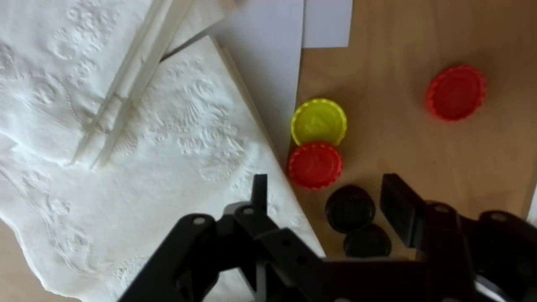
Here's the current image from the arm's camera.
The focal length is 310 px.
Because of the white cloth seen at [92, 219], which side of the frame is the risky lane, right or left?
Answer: left
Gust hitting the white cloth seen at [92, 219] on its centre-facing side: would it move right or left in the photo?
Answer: left
